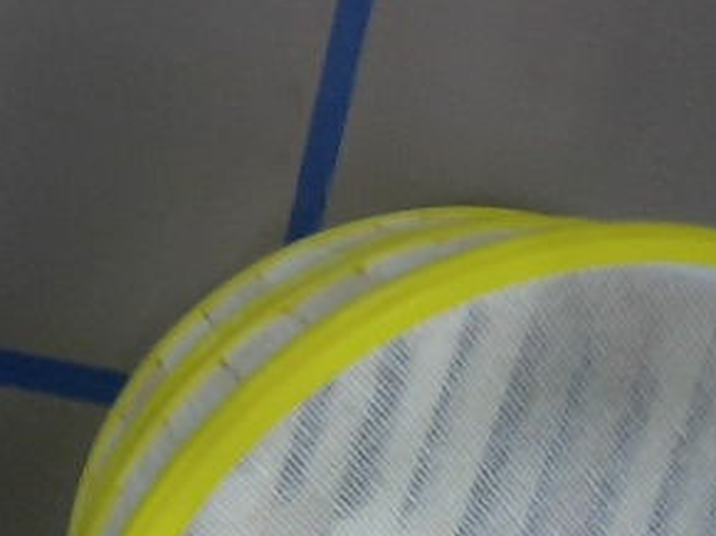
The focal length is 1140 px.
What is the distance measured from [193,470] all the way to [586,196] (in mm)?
182

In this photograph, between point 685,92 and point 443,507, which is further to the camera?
point 685,92

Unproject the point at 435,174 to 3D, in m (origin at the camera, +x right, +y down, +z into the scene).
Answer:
(0.022, -0.027, 0.334)

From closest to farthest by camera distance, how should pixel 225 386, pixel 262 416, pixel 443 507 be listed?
1. pixel 262 416
2. pixel 225 386
3. pixel 443 507

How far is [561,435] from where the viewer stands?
0.255 metres

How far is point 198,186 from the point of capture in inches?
12.58

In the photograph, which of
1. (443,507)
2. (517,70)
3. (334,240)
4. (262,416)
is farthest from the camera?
(517,70)

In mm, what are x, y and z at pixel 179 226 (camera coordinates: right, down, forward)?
(-50, -12, 319)

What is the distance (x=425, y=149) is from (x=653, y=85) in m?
0.070

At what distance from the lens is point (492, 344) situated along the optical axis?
0.247 meters

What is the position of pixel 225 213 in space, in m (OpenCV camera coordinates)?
(-0.037, -0.015, 0.322)

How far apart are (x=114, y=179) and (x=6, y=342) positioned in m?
0.054

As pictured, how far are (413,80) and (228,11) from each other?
0.055 metres

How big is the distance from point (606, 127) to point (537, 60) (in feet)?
0.094

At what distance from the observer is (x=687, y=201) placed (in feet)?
1.152

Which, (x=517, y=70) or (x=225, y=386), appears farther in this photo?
(x=517, y=70)

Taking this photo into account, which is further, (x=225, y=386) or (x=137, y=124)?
(x=137, y=124)

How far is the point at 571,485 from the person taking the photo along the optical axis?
0.256m

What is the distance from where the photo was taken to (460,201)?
0.336 metres

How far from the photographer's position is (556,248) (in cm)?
21.3

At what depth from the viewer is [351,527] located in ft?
0.803

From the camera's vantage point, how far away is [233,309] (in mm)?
290

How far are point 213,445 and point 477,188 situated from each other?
0.519 ft
